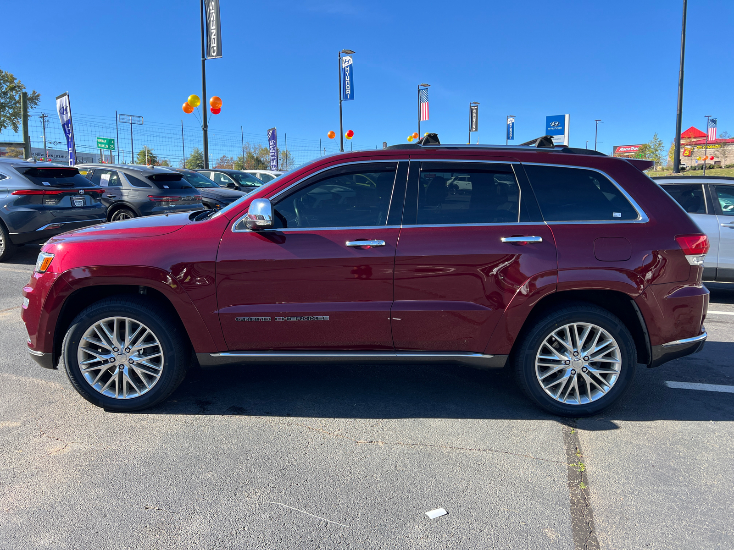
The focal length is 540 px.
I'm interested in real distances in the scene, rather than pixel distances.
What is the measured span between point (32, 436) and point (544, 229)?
139 inches

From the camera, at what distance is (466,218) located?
3.58 meters

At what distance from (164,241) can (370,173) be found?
57.0 inches

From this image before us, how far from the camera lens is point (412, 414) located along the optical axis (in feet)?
12.2

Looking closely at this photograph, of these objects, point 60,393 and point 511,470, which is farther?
point 60,393

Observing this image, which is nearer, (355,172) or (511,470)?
(511,470)

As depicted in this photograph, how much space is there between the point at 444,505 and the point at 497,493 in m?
0.31

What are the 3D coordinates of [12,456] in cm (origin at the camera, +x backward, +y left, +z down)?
(-312, 207, 106)

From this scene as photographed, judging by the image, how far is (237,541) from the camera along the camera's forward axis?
7.87 feet

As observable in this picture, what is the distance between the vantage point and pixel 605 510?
2.64 meters

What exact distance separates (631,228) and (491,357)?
49.6 inches

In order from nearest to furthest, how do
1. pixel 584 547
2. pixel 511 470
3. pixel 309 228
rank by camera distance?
pixel 584 547
pixel 511 470
pixel 309 228

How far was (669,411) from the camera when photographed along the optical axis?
380 centimetres

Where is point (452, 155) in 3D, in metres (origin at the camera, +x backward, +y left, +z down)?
(-3.70, -0.59, -0.83)

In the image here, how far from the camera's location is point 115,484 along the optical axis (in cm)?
284

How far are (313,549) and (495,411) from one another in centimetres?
185

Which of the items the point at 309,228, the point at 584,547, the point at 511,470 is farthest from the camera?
the point at 309,228

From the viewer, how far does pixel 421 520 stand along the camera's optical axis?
2.54 meters

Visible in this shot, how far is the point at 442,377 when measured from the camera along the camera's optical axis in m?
4.41

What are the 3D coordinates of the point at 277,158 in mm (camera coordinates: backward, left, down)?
(-30219, 5040, -6594)

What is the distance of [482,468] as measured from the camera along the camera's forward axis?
3.02 m

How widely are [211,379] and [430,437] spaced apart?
1.92m

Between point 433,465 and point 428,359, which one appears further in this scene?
point 428,359
